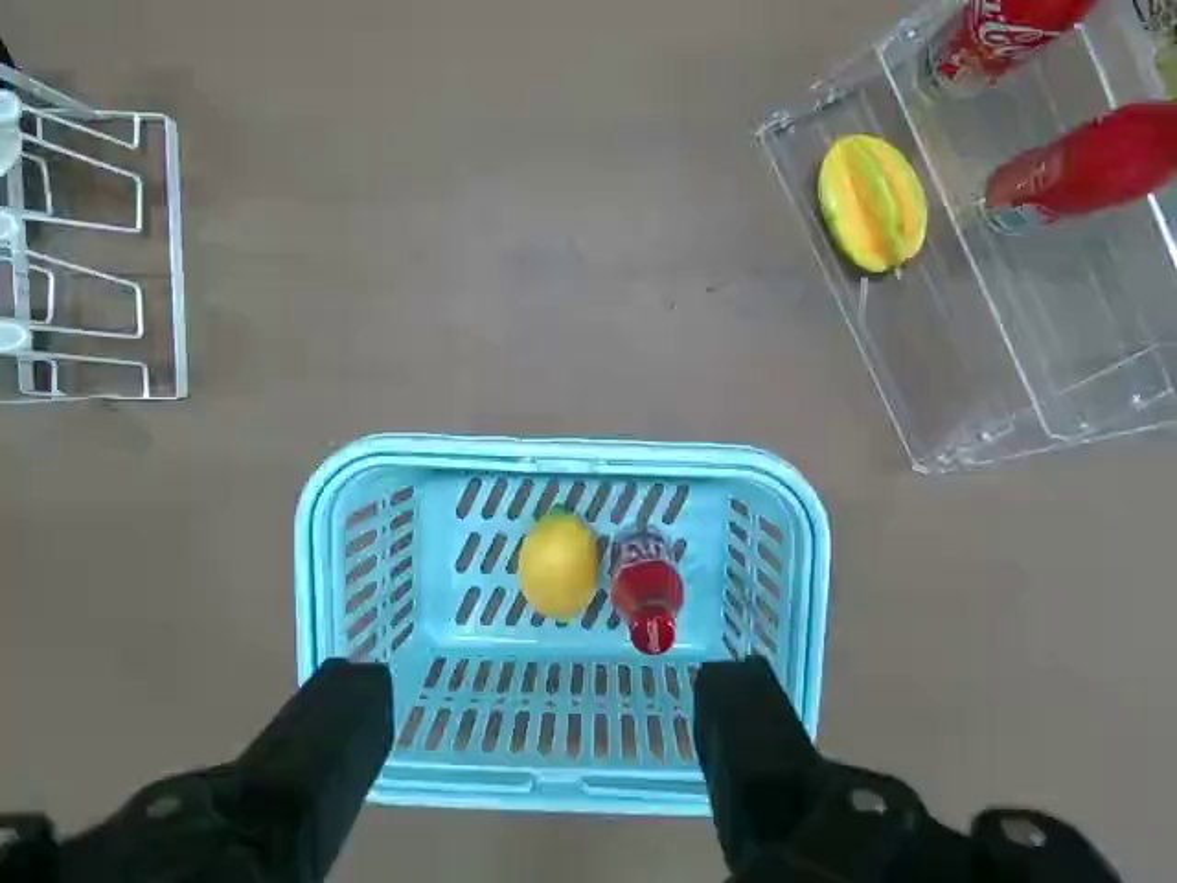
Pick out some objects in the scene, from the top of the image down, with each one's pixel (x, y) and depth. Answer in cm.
- red soda bottle: [1128, 153]; 36.9 cm
- yellow fruit: [872, 201]; 51.4 cm
- white wire rack: [91, 212]; 57.8 cm
- clear plastic tray: [988, 346]; 58.6 cm
- light blue plastic basket: [407, 545]; 57.5 cm
- yellow fruit: [558, 561]; 55.2 cm
- red soda bottle: [646, 584]; 46.8 cm

